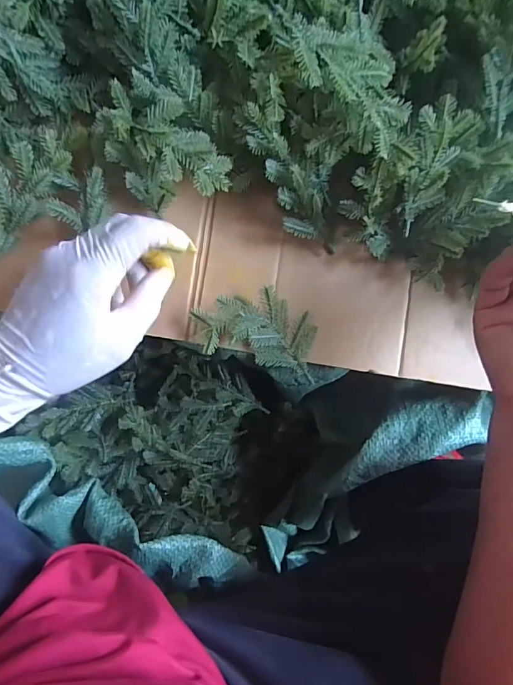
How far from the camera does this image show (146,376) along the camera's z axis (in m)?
0.514

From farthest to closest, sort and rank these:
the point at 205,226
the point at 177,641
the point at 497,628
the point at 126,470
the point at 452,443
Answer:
the point at 126,470 → the point at 452,443 → the point at 205,226 → the point at 177,641 → the point at 497,628

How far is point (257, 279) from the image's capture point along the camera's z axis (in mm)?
358

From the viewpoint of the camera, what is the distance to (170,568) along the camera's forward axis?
1.273 ft

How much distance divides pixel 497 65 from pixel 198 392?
0.389m

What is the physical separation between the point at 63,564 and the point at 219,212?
0.322 meters

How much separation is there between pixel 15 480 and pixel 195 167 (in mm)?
419

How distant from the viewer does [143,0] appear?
0.910 ft

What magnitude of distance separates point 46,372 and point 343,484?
1.051 ft

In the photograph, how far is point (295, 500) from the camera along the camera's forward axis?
1.721ft

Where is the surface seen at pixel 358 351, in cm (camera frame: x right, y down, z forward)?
(8.8, 0.9, 36.8)

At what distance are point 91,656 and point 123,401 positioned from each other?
0.255 m

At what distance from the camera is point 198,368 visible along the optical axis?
50.9 centimetres

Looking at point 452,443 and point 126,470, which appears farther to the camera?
point 126,470

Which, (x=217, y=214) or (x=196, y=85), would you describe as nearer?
(x=196, y=85)

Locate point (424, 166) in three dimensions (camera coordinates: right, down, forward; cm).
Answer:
(12.1, -12.6, 31.3)

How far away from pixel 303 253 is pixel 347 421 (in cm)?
24.0

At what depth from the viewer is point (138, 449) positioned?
442 mm

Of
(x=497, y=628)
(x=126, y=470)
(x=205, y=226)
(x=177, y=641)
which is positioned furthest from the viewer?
(x=126, y=470)

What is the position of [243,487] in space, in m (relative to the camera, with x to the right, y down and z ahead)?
(-0.018, 0.194, 0.544)

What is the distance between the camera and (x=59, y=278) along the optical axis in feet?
0.750

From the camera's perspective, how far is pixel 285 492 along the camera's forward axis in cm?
53.9
